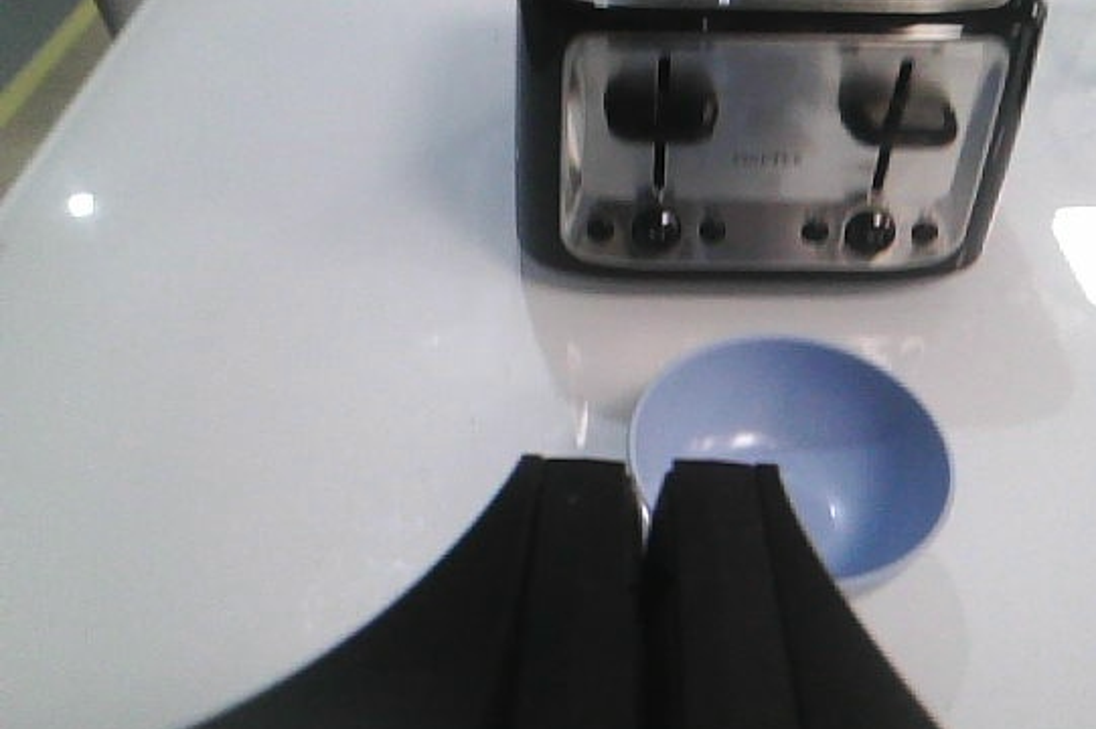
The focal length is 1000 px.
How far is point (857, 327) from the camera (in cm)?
54.7
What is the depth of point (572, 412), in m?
0.49
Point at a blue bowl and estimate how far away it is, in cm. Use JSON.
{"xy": [857, 448], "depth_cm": 46.0}
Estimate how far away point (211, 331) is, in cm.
52.8
